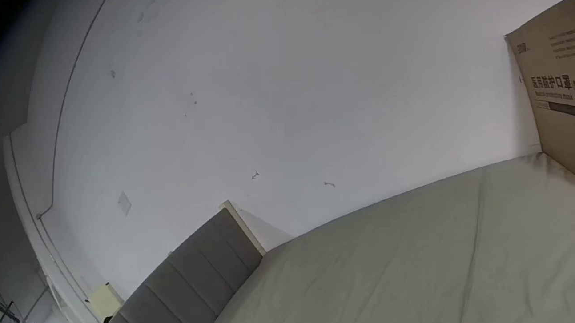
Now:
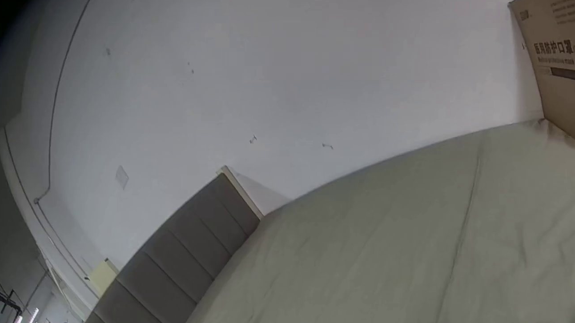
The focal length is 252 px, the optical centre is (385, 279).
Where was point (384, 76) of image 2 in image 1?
[385, 114]
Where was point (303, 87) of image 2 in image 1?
[305, 124]
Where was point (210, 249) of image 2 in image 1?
[213, 285]
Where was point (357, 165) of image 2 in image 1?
[359, 203]
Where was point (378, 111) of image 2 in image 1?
[379, 149]
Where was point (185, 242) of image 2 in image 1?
[188, 278]
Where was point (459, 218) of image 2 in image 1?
[464, 267]
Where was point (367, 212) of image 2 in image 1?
[372, 256]
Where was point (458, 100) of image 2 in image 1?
[458, 137]
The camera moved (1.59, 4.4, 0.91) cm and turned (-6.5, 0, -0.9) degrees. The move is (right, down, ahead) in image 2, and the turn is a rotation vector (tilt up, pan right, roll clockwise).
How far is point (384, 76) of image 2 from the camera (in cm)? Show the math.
In image 1: (385, 114)
Lens distortion: too large to triangulate
Depth by eye ≈ 77.4 cm
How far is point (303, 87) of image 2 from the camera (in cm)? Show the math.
In image 1: (305, 124)
Lens distortion: too large to triangulate
Depth by eye ≈ 82.5 cm
